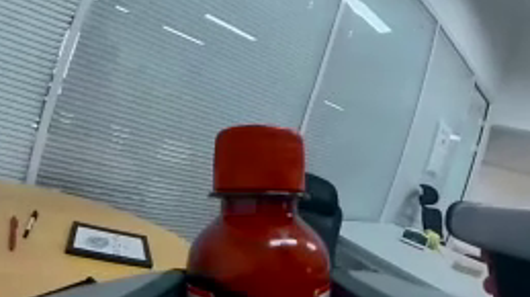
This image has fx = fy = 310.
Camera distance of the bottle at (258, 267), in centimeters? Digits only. 7
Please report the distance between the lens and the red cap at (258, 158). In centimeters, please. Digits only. 8
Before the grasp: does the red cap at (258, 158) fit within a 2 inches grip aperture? Yes.
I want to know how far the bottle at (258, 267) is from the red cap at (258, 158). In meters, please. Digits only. 0.03
